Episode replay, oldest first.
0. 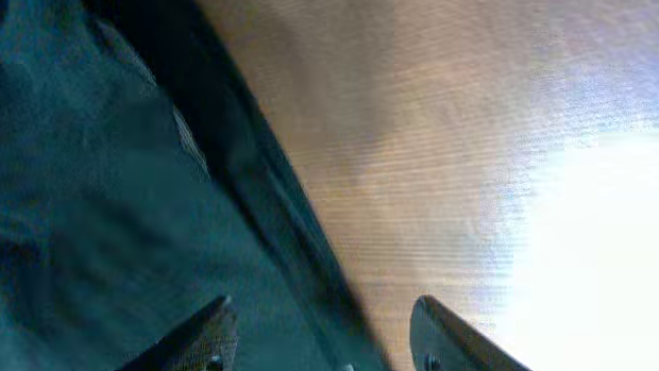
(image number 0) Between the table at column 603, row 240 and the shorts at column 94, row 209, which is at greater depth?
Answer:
shorts
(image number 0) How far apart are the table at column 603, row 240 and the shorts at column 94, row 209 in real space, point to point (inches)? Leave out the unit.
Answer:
9.3
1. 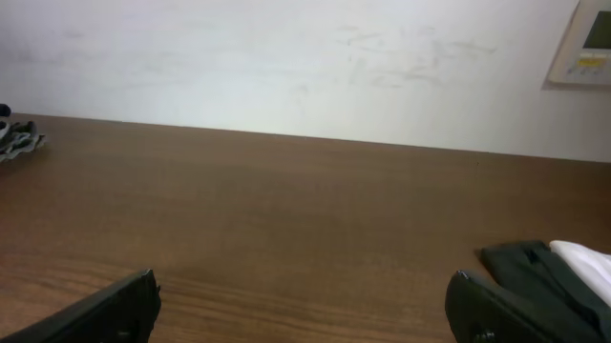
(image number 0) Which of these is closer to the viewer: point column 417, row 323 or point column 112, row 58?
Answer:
point column 417, row 323
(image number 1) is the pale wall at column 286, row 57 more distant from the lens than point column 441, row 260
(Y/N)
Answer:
Y.
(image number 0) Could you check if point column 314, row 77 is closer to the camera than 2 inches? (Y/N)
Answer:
N.
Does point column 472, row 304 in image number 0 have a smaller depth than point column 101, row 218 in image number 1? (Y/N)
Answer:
Y.
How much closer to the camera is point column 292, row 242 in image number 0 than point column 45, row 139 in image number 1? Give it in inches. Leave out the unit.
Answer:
15.9
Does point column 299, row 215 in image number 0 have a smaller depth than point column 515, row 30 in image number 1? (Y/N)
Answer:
Y.
